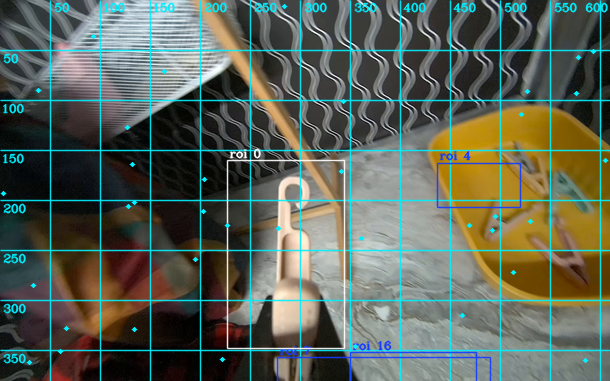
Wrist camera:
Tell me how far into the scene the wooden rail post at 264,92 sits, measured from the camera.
22.6 cm
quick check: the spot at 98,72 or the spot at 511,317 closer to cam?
the spot at 511,317
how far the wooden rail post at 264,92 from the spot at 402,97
33.4 cm
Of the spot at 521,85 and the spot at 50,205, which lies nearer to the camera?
the spot at 50,205
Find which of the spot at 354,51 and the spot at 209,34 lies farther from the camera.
the spot at 354,51
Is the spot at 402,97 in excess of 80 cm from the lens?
no
